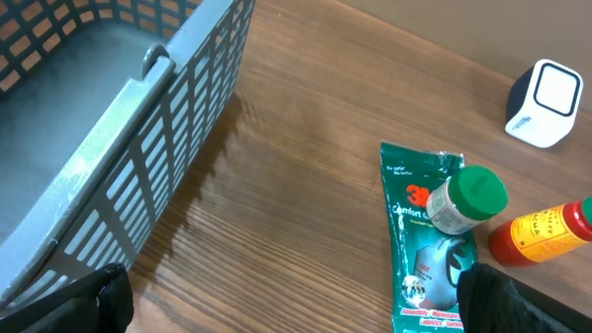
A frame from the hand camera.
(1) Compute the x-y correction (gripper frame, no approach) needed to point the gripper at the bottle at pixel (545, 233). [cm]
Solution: right by 29.0 centimetres, down by 18.7 centimetres
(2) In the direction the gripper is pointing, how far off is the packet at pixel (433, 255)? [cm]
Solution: approximately 27.7 centimetres
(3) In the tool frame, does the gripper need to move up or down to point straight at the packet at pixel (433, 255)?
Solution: down
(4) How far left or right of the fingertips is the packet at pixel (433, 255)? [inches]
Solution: right by 6.8 inches
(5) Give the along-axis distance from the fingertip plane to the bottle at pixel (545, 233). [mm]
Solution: approximately 257 millimetres
